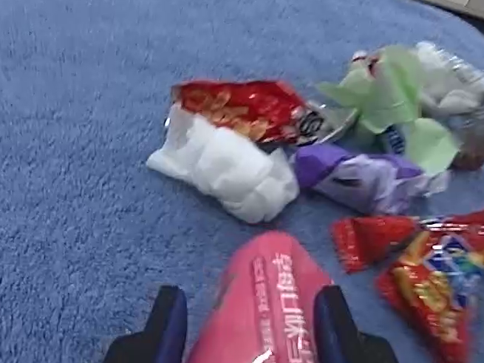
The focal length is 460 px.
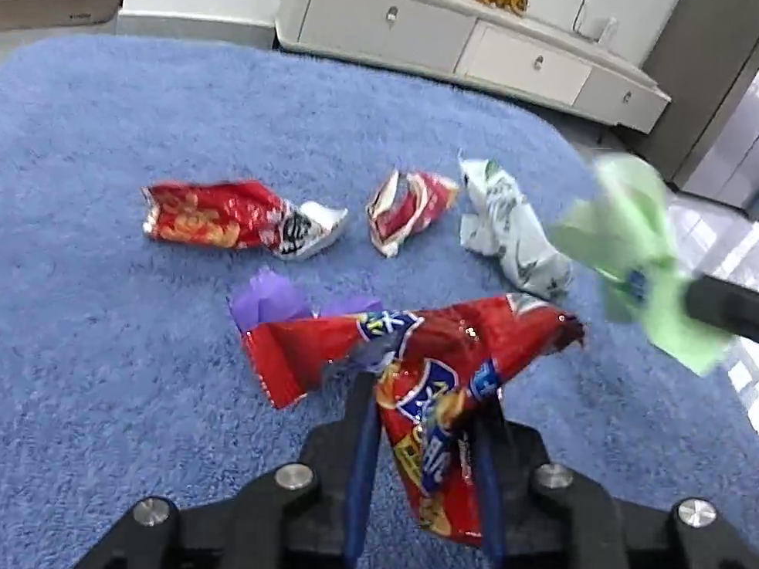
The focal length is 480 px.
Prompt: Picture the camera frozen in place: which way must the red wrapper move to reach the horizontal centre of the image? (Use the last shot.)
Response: right

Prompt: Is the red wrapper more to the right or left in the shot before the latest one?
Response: right

